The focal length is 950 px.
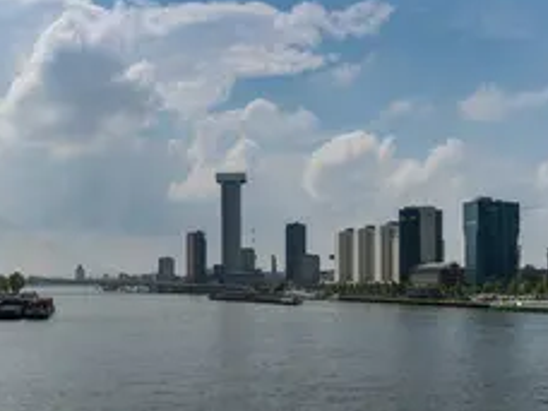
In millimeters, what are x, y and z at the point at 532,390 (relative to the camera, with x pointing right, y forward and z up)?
(13903, 53594, -10162)

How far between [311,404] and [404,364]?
2394cm

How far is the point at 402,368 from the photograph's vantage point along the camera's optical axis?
64270mm

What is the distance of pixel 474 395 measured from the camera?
5068cm

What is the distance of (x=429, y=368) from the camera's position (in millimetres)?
64648

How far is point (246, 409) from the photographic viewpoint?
43789 mm

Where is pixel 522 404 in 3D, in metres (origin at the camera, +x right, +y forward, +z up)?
(11.87, 47.41, -9.70)

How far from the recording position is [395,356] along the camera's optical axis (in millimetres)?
74647

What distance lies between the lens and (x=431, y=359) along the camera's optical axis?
72.7 m

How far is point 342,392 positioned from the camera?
50.2 metres

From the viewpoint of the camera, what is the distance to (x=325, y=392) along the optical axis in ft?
164

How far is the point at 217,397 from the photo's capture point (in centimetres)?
4815

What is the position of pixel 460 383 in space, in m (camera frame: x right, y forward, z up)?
(10.60, 56.21, -10.33)
